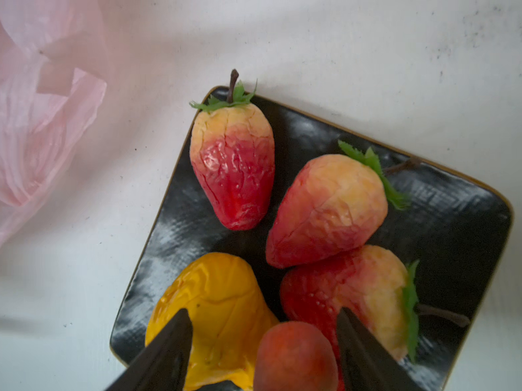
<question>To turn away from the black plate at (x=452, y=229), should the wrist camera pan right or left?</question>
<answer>Left</answer>
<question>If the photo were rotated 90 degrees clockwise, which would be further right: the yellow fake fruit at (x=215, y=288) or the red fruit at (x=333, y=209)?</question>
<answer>The red fruit</answer>
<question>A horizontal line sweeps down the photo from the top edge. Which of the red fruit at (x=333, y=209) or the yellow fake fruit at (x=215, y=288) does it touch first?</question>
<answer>The red fruit</answer>
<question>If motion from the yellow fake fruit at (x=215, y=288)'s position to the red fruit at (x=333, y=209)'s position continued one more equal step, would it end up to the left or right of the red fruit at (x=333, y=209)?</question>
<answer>Right</answer>
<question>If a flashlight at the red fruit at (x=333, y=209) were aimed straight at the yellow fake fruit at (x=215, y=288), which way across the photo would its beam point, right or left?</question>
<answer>Left</answer>
